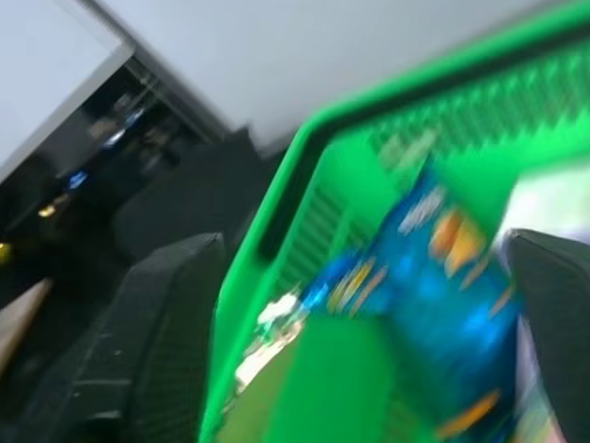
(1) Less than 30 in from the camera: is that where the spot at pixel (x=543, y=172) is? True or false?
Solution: true
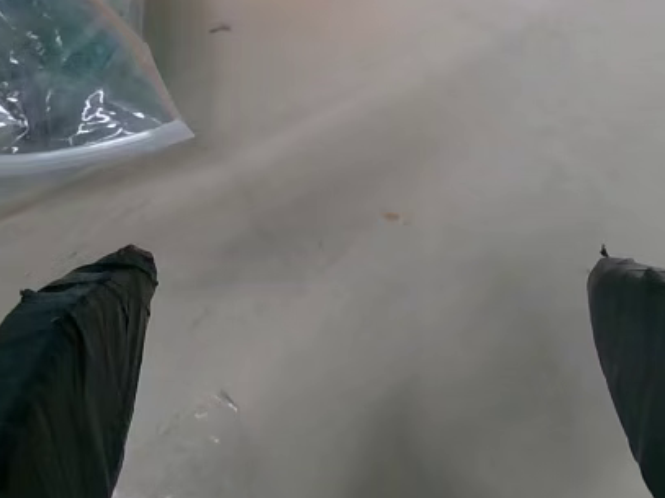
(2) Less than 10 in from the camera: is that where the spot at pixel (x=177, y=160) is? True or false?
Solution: true
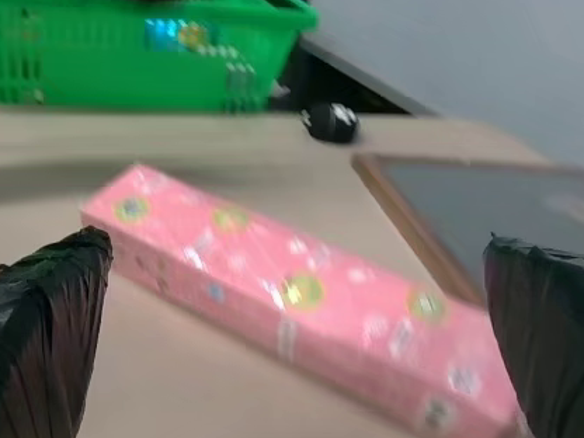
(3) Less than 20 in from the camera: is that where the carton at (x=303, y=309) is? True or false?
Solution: true
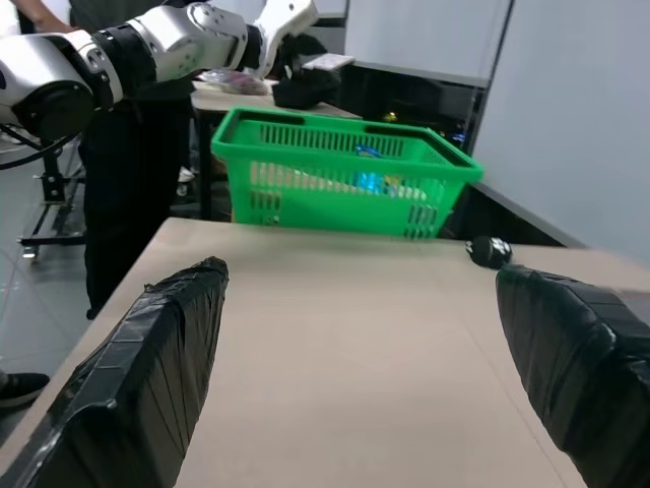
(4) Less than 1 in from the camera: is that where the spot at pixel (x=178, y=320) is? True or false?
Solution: false
